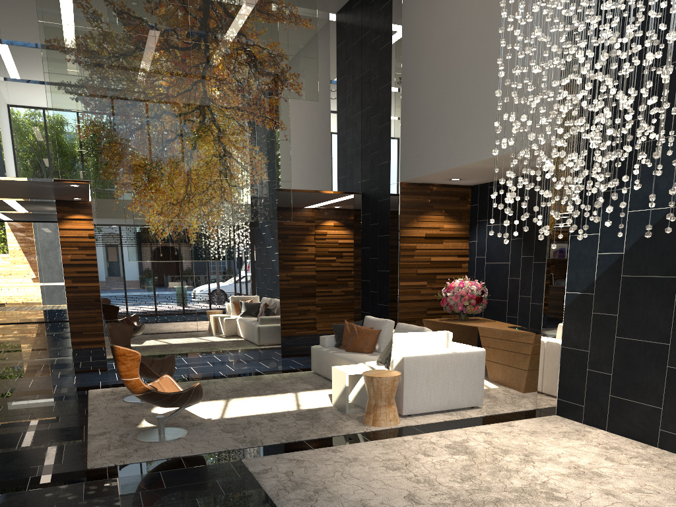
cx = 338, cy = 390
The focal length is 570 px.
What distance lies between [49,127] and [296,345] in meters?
5.48

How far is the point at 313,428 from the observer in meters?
5.65

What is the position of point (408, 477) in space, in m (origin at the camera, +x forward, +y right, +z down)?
(4.35, 0.54, 0.67)

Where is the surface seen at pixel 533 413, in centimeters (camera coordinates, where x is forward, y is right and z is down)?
(618, 213, 25)

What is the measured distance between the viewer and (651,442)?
505 cm

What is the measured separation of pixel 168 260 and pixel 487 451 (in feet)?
17.4

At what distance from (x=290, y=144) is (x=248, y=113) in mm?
1320

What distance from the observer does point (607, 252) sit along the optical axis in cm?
530

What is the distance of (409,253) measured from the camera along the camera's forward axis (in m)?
8.90

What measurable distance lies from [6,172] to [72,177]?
82cm

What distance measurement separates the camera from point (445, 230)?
9.09 m

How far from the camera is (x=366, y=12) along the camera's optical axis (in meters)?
9.09

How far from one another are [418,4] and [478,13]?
149 centimetres

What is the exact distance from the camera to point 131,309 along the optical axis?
345 inches

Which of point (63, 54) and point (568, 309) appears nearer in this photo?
point (568, 309)

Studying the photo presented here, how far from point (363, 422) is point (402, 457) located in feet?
3.63

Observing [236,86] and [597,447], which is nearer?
[597,447]

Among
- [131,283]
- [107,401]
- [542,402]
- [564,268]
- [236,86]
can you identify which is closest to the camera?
[564,268]

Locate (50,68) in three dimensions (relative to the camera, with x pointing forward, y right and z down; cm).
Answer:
(700, -354, -395)

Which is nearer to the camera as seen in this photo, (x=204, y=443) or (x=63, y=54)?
(x=204, y=443)

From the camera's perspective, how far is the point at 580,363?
571 cm

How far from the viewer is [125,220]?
849 centimetres

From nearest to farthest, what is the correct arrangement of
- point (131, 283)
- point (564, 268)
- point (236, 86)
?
point (564, 268) → point (236, 86) → point (131, 283)
